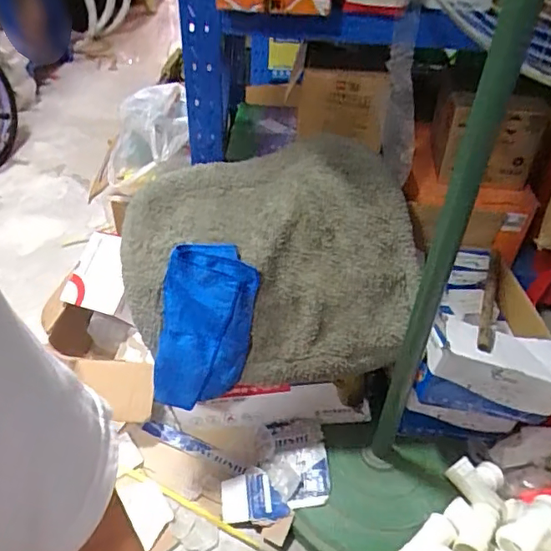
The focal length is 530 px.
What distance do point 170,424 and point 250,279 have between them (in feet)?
1.38

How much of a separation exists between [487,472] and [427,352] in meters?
0.30

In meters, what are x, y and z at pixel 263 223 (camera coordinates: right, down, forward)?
(-0.022, -0.094, 0.953)

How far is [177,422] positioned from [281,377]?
0.29 meters

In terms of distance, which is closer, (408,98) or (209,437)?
(408,98)

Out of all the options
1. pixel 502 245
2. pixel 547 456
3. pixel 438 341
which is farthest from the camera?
pixel 502 245

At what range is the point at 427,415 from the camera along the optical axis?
3.524 ft

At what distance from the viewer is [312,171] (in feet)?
3.09

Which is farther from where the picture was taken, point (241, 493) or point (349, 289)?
point (241, 493)

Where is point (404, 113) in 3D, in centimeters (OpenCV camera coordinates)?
(25.5, -32.2, 104.6)

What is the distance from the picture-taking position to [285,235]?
0.94 m

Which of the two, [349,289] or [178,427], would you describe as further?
[178,427]

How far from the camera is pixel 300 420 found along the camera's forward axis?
44.39 inches

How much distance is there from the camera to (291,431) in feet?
3.67

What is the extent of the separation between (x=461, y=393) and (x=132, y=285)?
0.63m

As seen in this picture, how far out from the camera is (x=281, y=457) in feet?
3.55

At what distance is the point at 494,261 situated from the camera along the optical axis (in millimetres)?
1117

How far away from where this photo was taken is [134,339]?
1.17m

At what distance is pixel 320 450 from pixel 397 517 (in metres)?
0.19

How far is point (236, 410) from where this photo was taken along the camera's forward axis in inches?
44.38

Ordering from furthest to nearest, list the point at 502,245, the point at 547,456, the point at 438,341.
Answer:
the point at 502,245 > the point at 547,456 > the point at 438,341

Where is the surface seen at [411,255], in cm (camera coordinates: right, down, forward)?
(26.2, -3.9, 101.4)

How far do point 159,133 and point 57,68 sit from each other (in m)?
1.26
